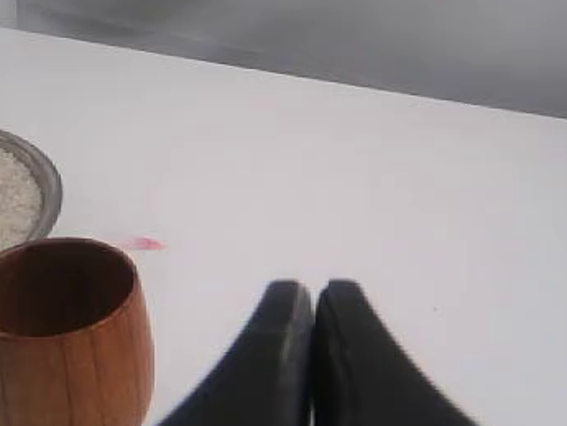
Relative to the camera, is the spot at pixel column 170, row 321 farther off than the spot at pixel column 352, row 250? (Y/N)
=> N
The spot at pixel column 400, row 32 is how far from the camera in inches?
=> 30.9
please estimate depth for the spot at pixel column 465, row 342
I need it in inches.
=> 16.9
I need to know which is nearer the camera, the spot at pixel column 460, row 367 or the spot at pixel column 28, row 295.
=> spot at pixel column 28, row 295
